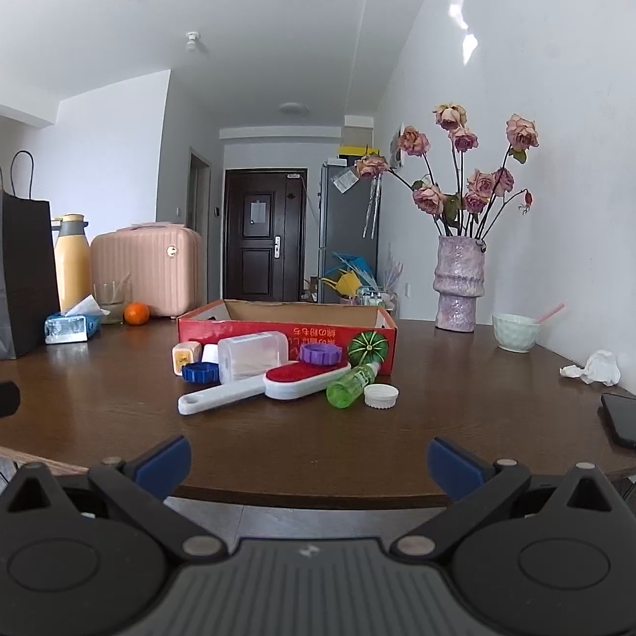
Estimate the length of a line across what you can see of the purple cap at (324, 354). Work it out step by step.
True span ≈ 5.3 cm
Edge pixels: (299, 354), (342, 354)
Span in the image = 342 − 299 = 43 px
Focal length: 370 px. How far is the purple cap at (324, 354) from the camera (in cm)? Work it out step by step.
Depth = focal length × true span / span in the image = 370 × 5.3 / 43 = 45.6 cm
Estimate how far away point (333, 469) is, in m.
0.28
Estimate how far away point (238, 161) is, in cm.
457.9
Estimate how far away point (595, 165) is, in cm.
48.5
